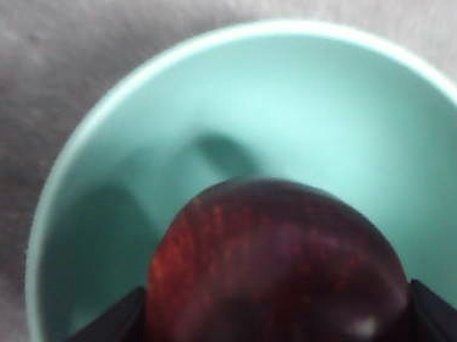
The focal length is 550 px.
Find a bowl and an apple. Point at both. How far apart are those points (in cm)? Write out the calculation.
Bowl: pixel (329, 108), depth ≈ 17.1 cm
Apple: pixel (277, 337), depth ≈ 9.5 cm
Gap in the image plane ≈ 5.0 cm
Depth gap = 17.1 − 9.5 = 7.6 cm
Total distance = √(gap in the image plane² + depth gap²) = √(5.0² + 7.6²) = 9.1 cm
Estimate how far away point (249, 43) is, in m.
0.147
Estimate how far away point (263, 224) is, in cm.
10.6
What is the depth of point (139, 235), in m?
0.169
